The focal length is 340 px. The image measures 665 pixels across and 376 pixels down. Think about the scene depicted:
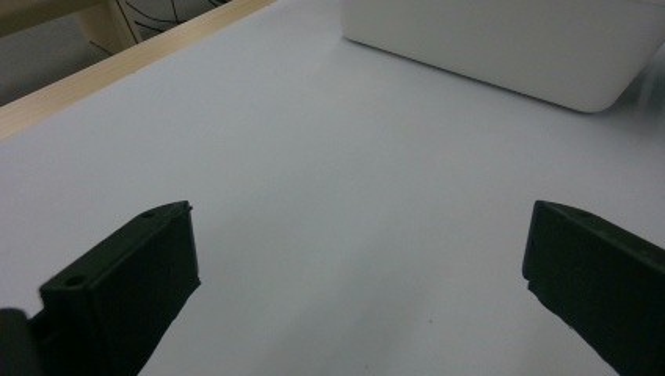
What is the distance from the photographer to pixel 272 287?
0.197m

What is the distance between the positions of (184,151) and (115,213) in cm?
6.9

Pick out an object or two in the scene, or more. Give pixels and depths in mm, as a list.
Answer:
- white bin (502, 47): 288 mm

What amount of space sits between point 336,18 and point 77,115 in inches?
12.00

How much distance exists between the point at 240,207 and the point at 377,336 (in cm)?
12.1

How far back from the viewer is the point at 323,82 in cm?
33.4

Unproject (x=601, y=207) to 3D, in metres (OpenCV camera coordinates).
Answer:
(0.184, 0.013, 0.231)

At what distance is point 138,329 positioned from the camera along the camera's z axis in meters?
0.068

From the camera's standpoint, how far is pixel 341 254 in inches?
8.29

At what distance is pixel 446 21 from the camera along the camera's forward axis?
0.984ft

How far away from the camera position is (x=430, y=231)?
0.221 meters

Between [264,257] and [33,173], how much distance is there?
0.637 ft

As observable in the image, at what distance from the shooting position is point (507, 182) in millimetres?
247

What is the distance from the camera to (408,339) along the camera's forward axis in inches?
6.99

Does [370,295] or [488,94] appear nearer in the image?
[370,295]

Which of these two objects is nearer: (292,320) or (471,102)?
(292,320)

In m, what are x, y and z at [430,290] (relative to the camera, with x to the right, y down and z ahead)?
(0.056, 0.059, 0.195)

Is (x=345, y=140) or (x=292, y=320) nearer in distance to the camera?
(x=292, y=320)
